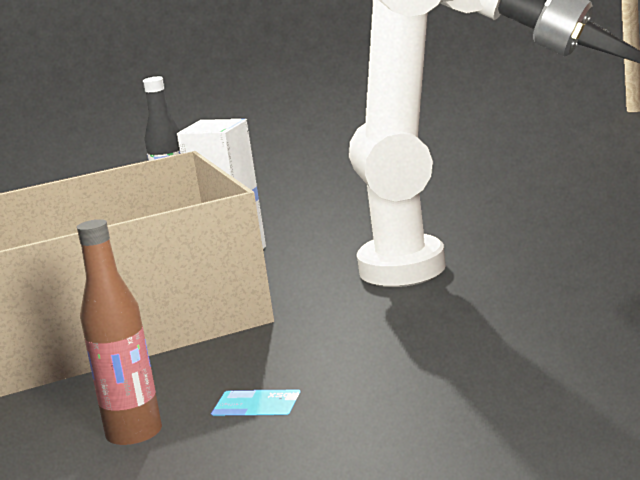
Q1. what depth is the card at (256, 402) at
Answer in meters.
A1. approx. 1.28 m

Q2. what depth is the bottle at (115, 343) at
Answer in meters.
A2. approx. 1.19 m

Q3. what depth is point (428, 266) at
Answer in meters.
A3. approx. 1.54 m

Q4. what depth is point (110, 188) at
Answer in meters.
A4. approx. 1.62 m

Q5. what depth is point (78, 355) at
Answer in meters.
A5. approx. 1.40 m

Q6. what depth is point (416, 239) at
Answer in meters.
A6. approx. 1.55 m

